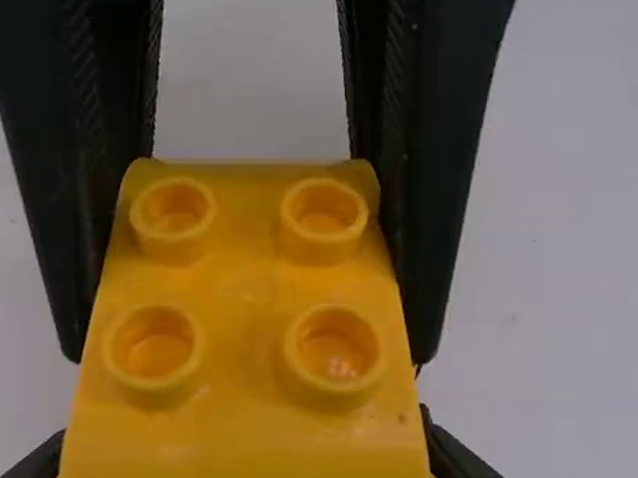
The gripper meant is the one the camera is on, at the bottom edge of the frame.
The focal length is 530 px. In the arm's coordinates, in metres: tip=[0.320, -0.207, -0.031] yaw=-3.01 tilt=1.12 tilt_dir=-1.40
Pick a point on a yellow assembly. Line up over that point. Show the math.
Yellow assembly: at (241, 409)
Spot straight below the gripper: (248, 456)
Offset right in the picture ≈ 0.002 m
Offset up in the picture ≈ -0.009 m (measured parallel to the ground, though from here the point appears above the landing spot)
Picture right, in the arm's axes = (cos(yaw), sin(yaw)) = (cos(-3.01), sin(-3.01)) = (-0.991, -0.131)
Picture up, in the arm's axes = (-sin(yaw), cos(yaw)) = (0.131, -0.991)
Move = offset right * picture right + offset up * picture up = 0.002 * (-0.991, -0.131) + (-0.009) * (0.131, -0.991) = (-0.003, 0.009) m
Target = tip + move = (0.320, -0.207) + (-0.003, 0.009) = (0.317, -0.198) m
Length of the move = sqrt((-0.003)^2 + 0.009^2) = 0.009 m
Already lined up (within 0.02 m)? 0.009 < 0.02, so yes
